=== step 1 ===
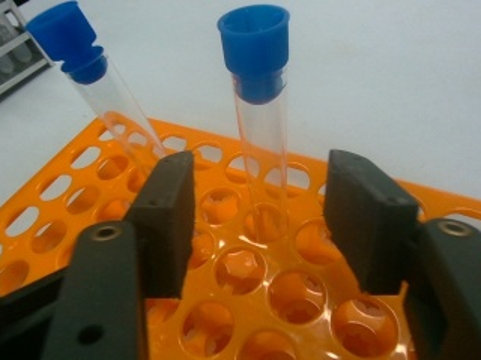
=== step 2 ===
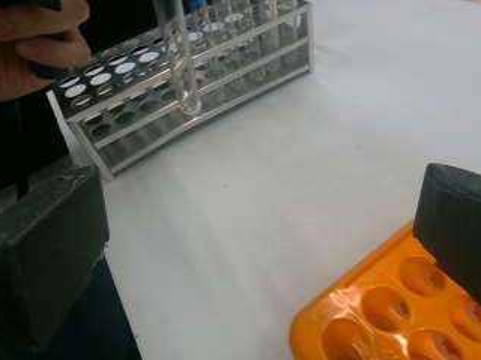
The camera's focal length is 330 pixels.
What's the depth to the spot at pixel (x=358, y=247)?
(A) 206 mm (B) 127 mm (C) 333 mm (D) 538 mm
A
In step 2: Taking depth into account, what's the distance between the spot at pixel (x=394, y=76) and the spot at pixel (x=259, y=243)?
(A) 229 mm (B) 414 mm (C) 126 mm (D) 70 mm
A
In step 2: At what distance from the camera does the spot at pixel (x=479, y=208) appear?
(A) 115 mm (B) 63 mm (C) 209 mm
B
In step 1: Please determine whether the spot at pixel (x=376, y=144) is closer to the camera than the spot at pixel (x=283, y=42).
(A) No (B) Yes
A
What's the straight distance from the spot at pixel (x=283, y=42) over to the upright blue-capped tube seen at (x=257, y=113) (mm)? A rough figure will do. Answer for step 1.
21 mm.
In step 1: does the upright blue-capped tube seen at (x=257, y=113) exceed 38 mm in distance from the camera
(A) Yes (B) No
A
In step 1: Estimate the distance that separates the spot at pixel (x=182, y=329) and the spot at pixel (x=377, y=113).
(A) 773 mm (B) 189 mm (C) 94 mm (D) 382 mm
B
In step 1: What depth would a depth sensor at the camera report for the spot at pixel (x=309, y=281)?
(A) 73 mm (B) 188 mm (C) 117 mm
C
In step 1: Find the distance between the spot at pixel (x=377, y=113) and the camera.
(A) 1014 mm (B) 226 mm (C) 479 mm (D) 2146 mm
B
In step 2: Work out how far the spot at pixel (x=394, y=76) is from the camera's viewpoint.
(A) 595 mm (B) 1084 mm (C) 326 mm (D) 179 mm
C
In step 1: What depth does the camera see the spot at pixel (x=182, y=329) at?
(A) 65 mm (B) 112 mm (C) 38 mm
B
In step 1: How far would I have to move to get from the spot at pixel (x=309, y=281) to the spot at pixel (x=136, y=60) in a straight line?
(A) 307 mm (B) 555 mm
A
